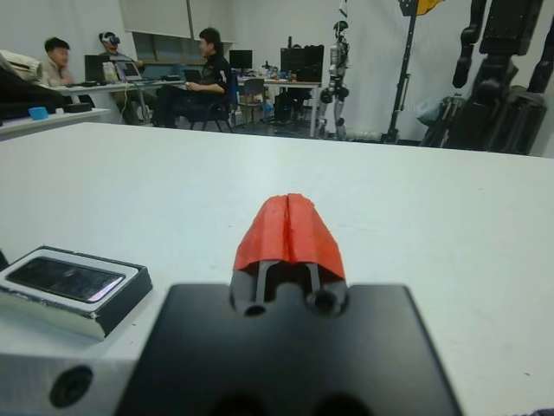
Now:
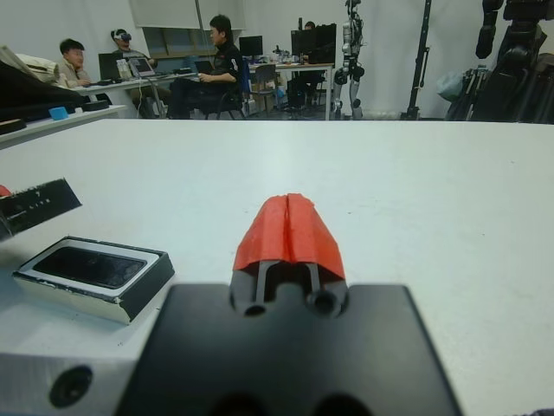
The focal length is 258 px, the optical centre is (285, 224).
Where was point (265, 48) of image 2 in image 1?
[254, 62]
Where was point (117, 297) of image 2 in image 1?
[93, 312]
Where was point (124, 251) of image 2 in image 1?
[101, 264]
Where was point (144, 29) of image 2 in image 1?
[133, 33]
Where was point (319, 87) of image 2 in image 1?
[306, 103]
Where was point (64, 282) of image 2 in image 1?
[38, 295]
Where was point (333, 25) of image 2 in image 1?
[321, 46]
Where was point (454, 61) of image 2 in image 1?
[432, 89]
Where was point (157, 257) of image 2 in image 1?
[136, 271]
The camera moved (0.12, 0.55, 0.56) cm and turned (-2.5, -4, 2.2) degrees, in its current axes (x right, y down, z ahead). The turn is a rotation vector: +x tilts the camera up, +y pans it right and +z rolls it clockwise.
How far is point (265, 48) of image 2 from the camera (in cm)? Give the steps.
Match in image 1: (254, 62)
Lens distortion: small
With the camera's turn undone = (254, 62) rotated by (2.5, 4, -2.2) degrees = (265, 48)
Parallax in x = 265 - 265 = 0 px, too small to triangulate
Depth ≈ 300.1 cm
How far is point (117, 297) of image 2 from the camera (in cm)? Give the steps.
Match in image 1: (93, 312)
Lens distortion: small
With the camera's turn undone = (93, 312) rotated by (2.5, 4, -2.2) degrees = (125, 302)
Parallax in x = 125 - 117 = 8 px, too small to triangulate
Depth ≈ 15.6 cm
